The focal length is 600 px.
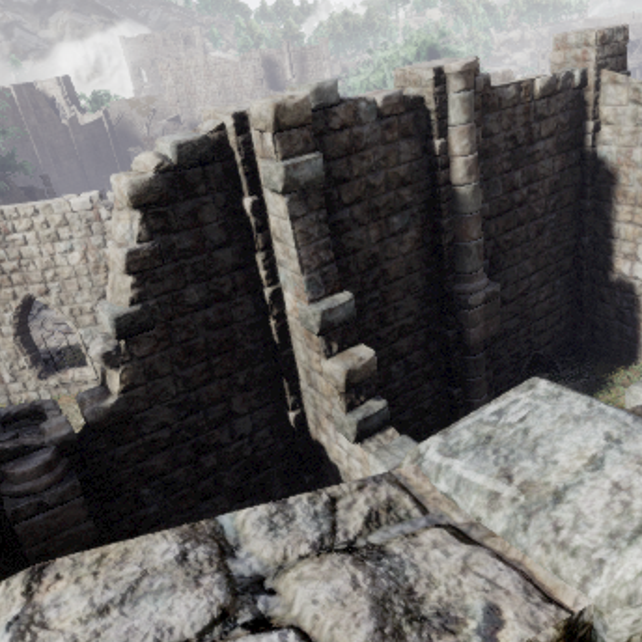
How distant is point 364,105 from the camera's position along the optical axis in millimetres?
11298

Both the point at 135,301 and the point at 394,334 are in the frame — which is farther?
the point at 394,334

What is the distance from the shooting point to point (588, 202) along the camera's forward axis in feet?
49.0

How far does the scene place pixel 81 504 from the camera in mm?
9845

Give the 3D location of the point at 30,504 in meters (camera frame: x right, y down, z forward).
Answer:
(-4.26, 2.74, 9.47)

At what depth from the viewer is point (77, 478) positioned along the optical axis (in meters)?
9.81

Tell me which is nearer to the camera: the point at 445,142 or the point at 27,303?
the point at 445,142

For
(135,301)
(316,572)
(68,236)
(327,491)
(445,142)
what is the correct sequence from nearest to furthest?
1. (316,572)
2. (327,491)
3. (135,301)
4. (445,142)
5. (68,236)

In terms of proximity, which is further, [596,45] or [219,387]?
[596,45]

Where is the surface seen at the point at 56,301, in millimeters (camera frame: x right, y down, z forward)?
(-8260, -623, 20151)

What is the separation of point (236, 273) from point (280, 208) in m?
1.62

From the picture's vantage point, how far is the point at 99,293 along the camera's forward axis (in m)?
20.0

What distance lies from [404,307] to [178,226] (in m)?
5.31

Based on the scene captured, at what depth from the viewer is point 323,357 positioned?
10513 mm

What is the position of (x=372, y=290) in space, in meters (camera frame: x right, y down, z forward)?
(1.14, -0.66, 12.62)

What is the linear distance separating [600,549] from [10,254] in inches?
825

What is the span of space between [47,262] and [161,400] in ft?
35.4

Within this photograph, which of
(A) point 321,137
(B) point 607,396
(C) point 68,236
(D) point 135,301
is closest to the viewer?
(D) point 135,301

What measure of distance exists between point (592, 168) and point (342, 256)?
24.7 feet

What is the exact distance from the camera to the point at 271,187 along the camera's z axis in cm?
990

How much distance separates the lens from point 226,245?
10.7 meters

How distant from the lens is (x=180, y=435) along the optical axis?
1131 centimetres

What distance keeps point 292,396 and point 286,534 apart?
1066 cm
